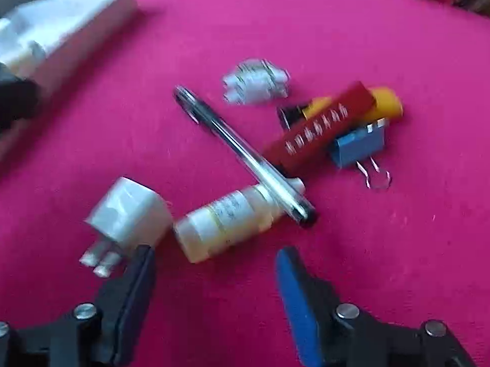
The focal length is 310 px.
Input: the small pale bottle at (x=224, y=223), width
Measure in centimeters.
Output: 2cm
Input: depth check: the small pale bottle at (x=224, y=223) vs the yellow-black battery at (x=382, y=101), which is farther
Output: The yellow-black battery is more distant.
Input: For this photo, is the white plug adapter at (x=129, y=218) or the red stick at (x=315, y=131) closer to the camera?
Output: Going with the white plug adapter.
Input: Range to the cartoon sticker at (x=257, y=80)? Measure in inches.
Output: Somewhere near 8in.
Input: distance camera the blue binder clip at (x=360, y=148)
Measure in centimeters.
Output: About 15cm from the camera.
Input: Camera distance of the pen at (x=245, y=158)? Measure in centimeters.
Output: Estimated at 14cm.
